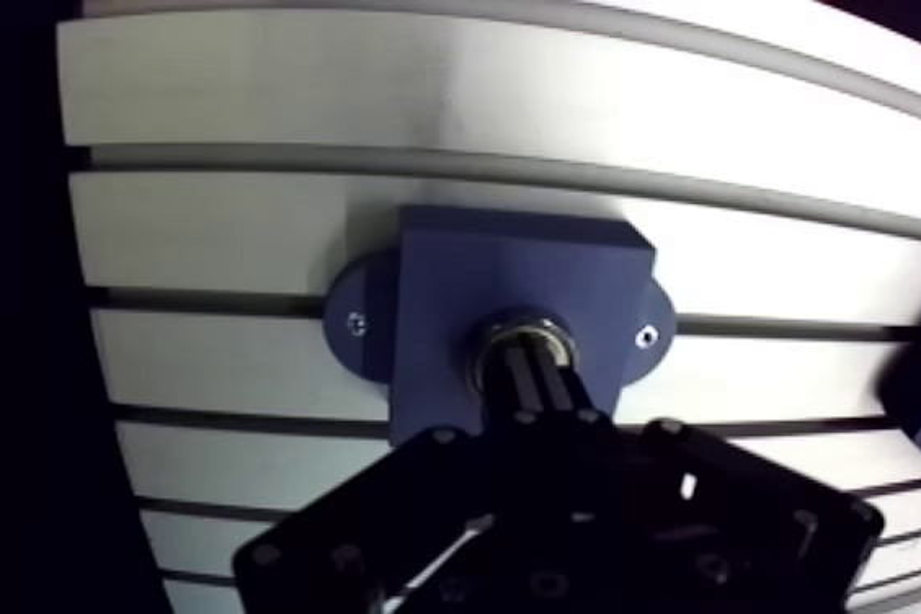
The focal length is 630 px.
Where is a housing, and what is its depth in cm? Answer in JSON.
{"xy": [446, 280], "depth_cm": 17.7}
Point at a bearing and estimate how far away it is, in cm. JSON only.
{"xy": [497, 332], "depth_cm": 17.8}
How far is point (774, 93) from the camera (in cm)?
17.5
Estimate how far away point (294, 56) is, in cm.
16.9
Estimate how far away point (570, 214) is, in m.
0.192
